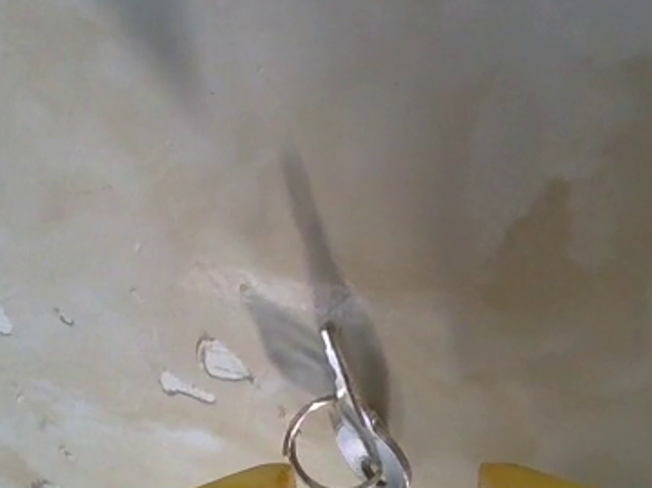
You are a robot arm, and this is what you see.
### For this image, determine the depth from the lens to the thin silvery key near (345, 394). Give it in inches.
around 4.2 in

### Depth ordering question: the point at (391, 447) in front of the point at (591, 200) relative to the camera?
nope

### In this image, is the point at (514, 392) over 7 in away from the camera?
nope

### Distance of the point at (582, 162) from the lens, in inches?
around 3.3 in

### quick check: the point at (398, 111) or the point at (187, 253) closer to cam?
the point at (398, 111)

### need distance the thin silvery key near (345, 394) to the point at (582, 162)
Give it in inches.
around 1.9 in

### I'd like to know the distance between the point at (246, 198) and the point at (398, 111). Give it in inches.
around 1.1 in

